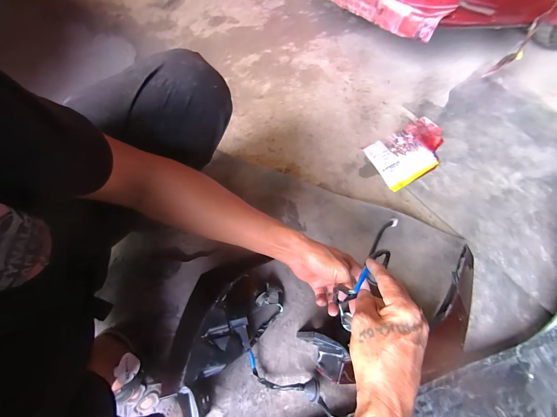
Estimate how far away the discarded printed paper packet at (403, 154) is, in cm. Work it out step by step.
Edges: (374, 167), (441, 129)
True span ≈ 21.3 cm
Apparent span = √((441 - 374)² + (167 - 129)²) = 77 px
Focal length ≈ 240 px
Distance from the camera = focal length × true span / apparent span = 240 × 21.3 / 77 = 66.4 cm
